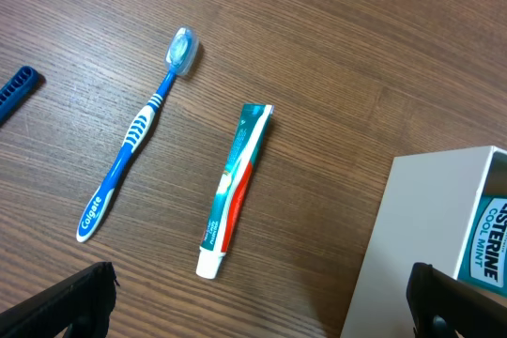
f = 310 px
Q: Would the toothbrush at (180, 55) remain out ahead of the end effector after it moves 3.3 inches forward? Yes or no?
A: yes
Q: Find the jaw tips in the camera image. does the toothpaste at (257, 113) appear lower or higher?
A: higher
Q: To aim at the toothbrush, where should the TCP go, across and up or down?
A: left 2.5 inches / up 1.9 inches
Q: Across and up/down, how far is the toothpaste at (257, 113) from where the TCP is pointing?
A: left 0.2 inches / up 0.2 inches
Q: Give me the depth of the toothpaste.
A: 9.6 inches
